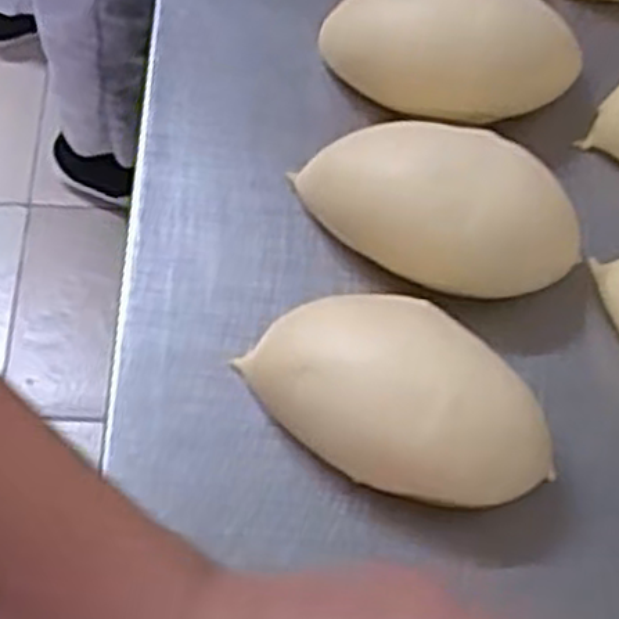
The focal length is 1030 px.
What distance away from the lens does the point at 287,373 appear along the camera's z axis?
1.350 ft

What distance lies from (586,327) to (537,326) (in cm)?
2.2

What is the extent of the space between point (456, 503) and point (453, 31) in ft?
0.74

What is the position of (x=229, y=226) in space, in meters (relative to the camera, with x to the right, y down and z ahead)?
(-0.038, -0.039, 0.484)

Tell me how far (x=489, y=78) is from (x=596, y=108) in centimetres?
6.2

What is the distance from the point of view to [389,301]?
1.435 feet

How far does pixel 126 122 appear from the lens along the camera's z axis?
4.029 ft

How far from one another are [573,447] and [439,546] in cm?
7.4

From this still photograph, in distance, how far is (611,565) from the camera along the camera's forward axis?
43.5cm

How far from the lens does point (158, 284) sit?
46.8 centimetres

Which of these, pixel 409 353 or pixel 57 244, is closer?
pixel 409 353

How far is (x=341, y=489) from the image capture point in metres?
0.44

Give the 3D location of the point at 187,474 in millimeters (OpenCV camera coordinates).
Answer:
(-51, 68, 437)

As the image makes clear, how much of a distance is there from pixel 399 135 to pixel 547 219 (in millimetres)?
77

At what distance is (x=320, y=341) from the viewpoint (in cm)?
42.0

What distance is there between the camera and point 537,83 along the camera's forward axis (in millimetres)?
501

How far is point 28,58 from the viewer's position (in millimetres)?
1521

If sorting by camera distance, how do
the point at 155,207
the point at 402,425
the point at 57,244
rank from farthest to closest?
the point at 57,244 → the point at 155,207 → the point at 402,425

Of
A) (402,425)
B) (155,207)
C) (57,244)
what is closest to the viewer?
(402,425)

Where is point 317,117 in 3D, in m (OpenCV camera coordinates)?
(0.004, -0.096, 0.509)

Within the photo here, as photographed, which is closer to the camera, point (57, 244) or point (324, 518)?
point (324, 518)

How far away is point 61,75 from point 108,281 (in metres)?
0.32
